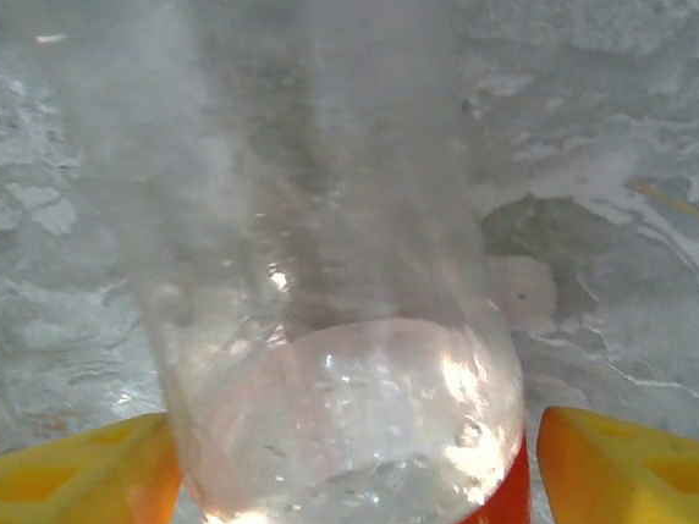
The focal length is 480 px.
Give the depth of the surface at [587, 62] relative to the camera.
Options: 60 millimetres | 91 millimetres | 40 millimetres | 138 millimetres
91 millimetres

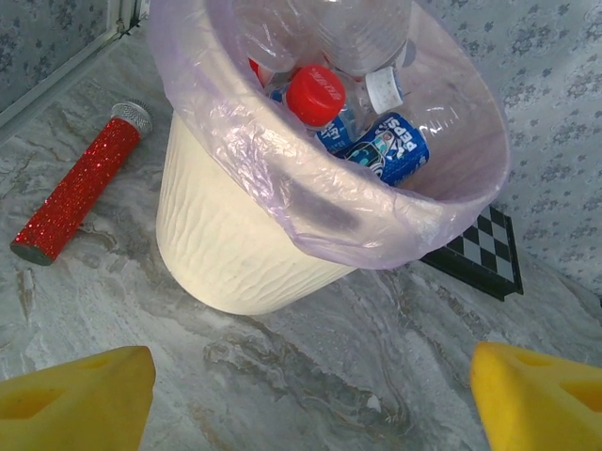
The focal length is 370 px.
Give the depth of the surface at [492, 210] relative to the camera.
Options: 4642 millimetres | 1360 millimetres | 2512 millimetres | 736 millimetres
736 millimetres

